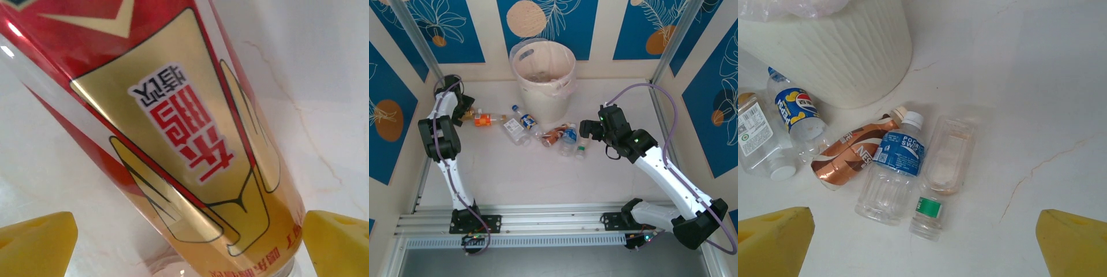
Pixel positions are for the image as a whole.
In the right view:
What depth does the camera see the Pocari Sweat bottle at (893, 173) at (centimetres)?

I'd say 29.6 centimetres.

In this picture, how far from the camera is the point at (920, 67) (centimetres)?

Around 41.2 centimetres.

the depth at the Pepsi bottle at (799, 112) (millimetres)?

363 millimetres or so.

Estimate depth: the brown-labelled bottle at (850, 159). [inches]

Somewhere near 12.5 inches.

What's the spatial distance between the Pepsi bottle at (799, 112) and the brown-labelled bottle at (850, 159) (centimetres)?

approx 12.9 centimetres

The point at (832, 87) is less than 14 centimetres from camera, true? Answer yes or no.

no

